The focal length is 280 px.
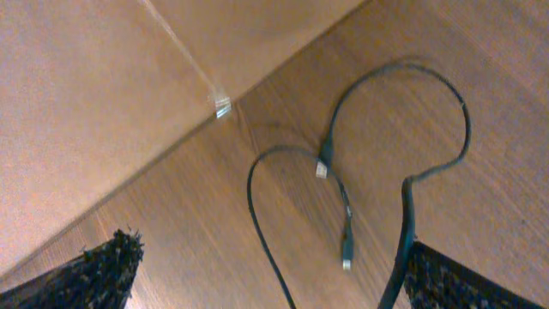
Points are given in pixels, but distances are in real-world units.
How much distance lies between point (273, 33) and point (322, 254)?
237 mm

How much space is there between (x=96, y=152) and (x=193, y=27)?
0.154 meters

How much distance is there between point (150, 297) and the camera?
308 millimetres

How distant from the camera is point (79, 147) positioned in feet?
0.818

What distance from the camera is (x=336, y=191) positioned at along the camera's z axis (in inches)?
11.99

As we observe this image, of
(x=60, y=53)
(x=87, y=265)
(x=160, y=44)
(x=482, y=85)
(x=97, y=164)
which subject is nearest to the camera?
(x=87, y=265)

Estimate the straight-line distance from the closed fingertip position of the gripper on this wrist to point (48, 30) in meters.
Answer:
0.181

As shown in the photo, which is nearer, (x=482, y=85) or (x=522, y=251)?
(x=522, y=251)

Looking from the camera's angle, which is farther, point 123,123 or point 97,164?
point 97,164

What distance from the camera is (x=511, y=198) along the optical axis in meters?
0.278

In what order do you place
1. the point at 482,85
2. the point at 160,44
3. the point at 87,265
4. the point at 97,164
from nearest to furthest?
1. the point at 87,265
2. the point at 160,44
3. the point at 97,164
4. the point at 482,85

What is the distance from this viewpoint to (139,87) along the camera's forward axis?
23.8 cm

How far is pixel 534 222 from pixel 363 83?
0.724 ft

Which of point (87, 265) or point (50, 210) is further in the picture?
point (50, 210)

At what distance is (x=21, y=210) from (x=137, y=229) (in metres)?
0.109

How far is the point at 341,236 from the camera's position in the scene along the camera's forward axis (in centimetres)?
29.3

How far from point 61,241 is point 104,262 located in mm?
348

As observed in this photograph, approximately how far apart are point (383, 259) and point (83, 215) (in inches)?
13.89

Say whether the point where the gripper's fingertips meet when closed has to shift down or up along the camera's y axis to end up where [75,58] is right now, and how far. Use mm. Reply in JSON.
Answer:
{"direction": "up", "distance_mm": 98}

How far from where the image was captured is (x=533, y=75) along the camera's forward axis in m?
0.303

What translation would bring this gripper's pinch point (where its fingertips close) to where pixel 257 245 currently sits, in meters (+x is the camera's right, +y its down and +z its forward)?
(-0.018, 0.065, 0.209)

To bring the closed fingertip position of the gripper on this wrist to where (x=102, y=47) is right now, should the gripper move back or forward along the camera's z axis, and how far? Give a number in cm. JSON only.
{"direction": "forward", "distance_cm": 9.4}

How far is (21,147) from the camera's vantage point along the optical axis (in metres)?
0.211

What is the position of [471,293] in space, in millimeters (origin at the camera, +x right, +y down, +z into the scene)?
(48, 34, 67)

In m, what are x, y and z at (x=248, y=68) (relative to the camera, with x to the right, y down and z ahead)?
(-0.030, -0.097, 0.311)

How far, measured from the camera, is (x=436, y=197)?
11.36 inches

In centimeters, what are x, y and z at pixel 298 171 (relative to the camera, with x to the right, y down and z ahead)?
(2.6, 1.8, 31.6)
